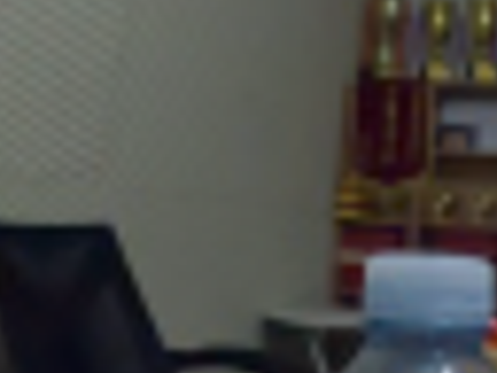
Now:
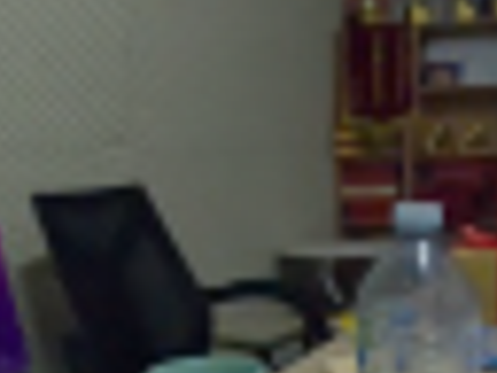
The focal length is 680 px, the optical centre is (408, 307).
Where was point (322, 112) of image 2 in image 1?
[325, 168]
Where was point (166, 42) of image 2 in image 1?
[160, 71]
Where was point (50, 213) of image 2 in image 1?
out of view
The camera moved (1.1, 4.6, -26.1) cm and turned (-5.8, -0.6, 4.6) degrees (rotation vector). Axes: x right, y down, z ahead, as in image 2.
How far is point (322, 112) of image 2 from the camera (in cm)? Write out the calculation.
In image 1: (325, 168)
Lens distortion: too large to triangulate
Estimated depth ≈ 343.4 cm
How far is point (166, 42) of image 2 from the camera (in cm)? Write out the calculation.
In image 1: (160, 71)
Lens distortion: too large to triangulate
Estimated depth ≈ 219.8 cm
